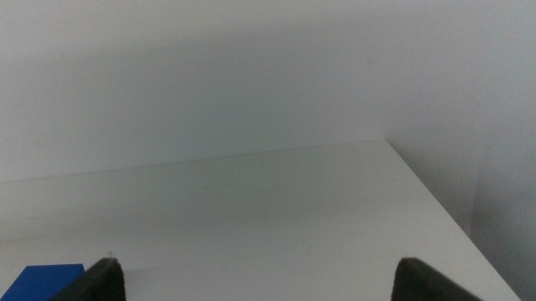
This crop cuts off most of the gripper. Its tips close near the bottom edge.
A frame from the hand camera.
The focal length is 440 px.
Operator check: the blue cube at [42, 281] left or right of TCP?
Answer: left
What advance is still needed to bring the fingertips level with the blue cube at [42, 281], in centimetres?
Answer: ~19.9 cm
